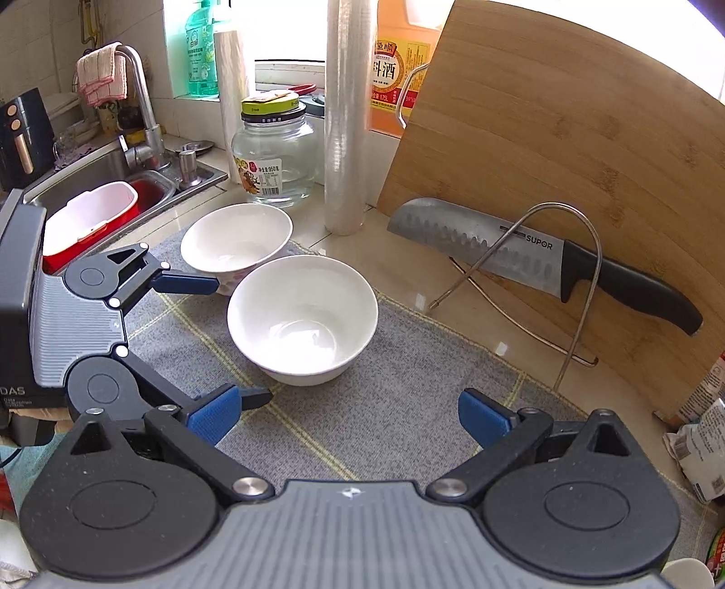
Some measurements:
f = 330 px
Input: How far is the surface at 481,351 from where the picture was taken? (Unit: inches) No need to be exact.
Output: 11 in from the camera.
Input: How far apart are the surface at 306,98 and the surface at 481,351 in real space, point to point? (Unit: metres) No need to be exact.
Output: Close to 0.42 m.
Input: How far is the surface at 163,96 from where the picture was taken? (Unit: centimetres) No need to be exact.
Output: Somewhere near 64 cm.
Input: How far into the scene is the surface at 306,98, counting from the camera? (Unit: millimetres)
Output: It's 429 mm away.
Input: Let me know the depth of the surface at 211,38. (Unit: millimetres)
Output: Somewhere near 477 mm.
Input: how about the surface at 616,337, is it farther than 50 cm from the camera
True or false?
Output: false
